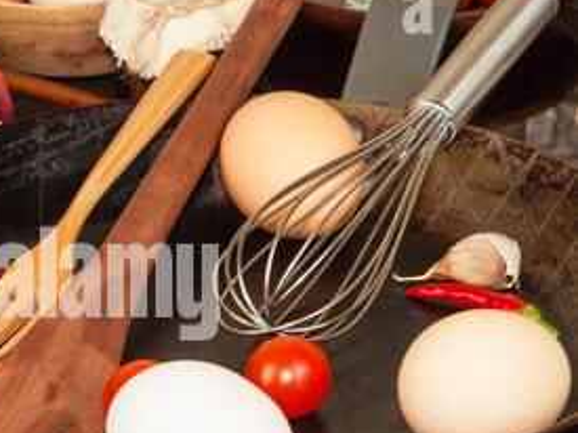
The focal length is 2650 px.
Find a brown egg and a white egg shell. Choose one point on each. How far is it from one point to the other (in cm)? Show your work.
Brown egg: at (482, 381), depth ≈ 81.5 cm
White egg shell: at (198, 429), depth ≈ 79.8 cm
Difference across the image ≈ 8.9 cm
Depth difference = 81.5 - 79.8 = 1.7 cm
Total distance = √(difference across the image² + depth difference²) = √(8.9² + 1.7²) = 9.1 cm
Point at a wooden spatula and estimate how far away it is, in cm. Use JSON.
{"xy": [93, 345], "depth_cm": 87.1}
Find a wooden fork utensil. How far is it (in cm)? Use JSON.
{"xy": [62, 238], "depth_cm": 94.4}
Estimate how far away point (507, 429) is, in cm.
81.7
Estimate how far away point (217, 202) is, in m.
0.987
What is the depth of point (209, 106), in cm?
97.6
